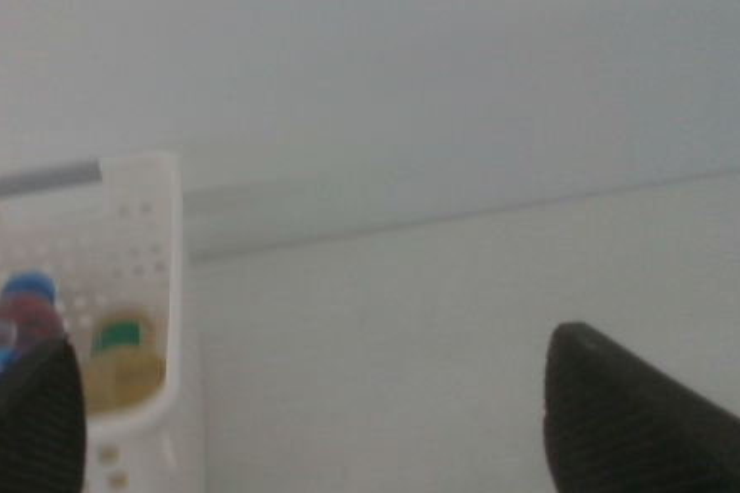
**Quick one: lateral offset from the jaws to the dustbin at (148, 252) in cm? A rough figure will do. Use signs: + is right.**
-10

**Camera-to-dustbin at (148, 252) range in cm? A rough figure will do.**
53

